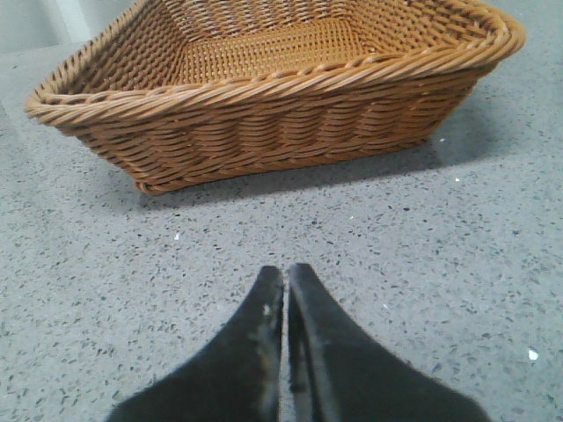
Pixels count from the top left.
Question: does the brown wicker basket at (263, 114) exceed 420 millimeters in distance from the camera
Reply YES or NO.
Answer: NO

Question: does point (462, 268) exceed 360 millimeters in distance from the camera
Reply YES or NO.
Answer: NO

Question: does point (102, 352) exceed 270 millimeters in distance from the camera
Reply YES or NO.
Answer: NO

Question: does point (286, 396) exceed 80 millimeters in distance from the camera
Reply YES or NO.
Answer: YES

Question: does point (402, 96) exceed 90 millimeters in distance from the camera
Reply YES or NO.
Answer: YES

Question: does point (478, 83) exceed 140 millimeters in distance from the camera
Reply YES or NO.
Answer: YES

